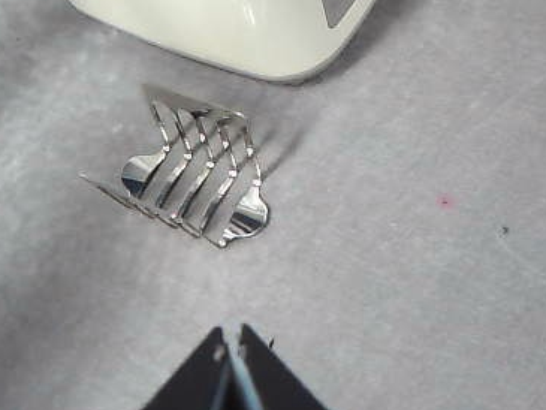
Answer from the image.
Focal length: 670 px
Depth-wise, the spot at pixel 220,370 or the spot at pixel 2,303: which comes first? spot at pixel 220,370
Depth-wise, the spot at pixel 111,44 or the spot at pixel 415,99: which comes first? spot at pixel 415,99
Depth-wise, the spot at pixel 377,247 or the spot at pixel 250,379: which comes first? spot at pixel 250,379
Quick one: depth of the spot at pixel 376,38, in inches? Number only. 18.5
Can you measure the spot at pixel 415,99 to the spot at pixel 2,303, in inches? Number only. 12.0
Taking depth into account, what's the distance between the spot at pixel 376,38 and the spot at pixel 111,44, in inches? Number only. 8.1
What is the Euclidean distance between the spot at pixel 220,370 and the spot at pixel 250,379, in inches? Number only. 0.2
